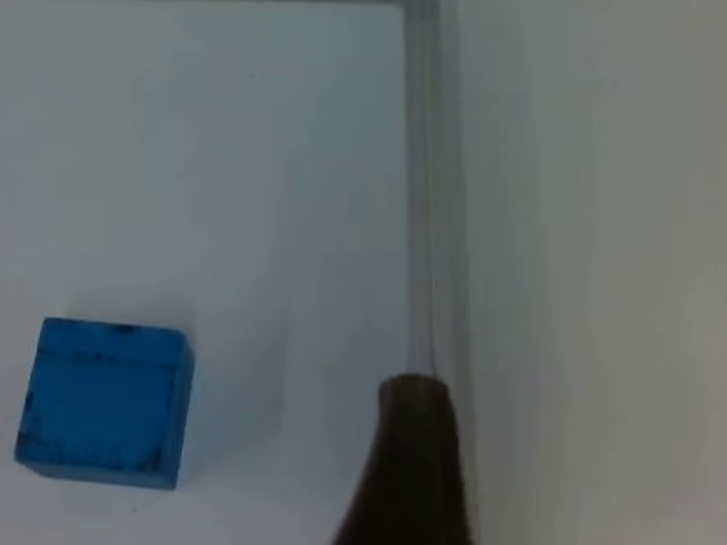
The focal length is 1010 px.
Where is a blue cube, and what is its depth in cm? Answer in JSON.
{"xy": [105, 400], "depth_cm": 35.0}
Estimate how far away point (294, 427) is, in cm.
39.6
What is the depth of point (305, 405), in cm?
40.0
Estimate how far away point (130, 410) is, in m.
0.349
